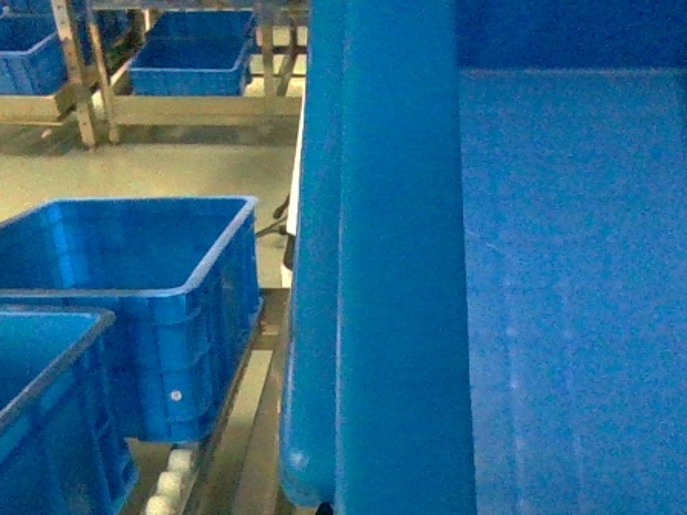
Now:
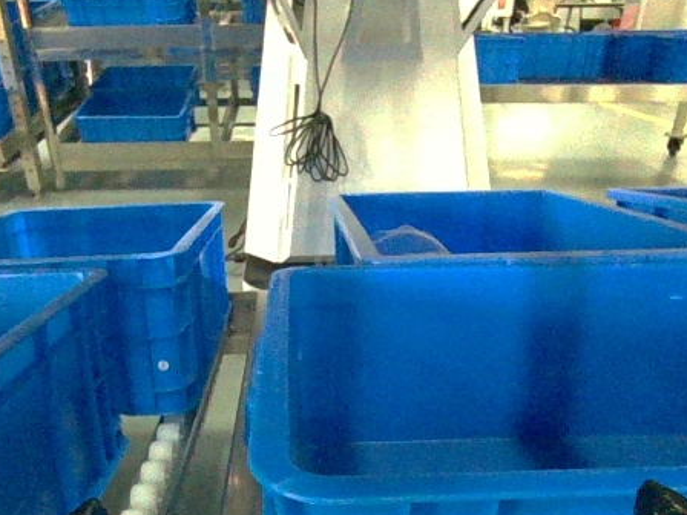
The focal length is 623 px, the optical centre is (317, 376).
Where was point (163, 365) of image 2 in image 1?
[176, 396]
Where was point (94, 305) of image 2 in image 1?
[100, 353]
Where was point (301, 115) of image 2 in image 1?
hidden
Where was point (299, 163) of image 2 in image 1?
hidden
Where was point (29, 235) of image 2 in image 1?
[66, 226]
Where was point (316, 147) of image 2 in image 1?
hidden
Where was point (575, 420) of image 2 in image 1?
hidden
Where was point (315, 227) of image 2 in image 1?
hidden
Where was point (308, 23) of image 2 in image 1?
out of view
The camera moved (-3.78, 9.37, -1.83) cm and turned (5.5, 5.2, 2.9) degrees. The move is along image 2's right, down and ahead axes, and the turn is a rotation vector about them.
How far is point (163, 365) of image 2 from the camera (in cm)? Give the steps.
In image 1: (176, 396)
Lens distortion: small
Without the rotation = (176, 396) rotated by (-5.5, -5.2, -2.9) degrees = (116, 466)
Parallax in y = 466 - 365 = 101 px
Pixels from centre = 466 - 376 = 90 px
Depth = (focal length * move down - pixels from centre * move ahead) / parallax = (623 * 9.37 - 90 * (-1.83)) / 101 = (5837.51 - (-164.7)) / 101 = 6002.21 / 101 = 59.4 cm
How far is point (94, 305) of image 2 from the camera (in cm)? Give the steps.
In image 1: (100, 353)
Lens distortion: small
Without the rotation = (100, 353) rotated by (-5.5, -5.2, -2.9) degrees = (34, 426)
Parallax in y = 426 - 305 = 121 px
Pixels from centre = 426 - 376 = 50 px
Depth = (focal length * move down - pixels from centre * move ahead) / parallax = (623 * 9.37 - 50 * (-1.83)) / 121 = (5837.51 - (-91.5)) / 121 = 5929.01 / 121 = 49.0 cm
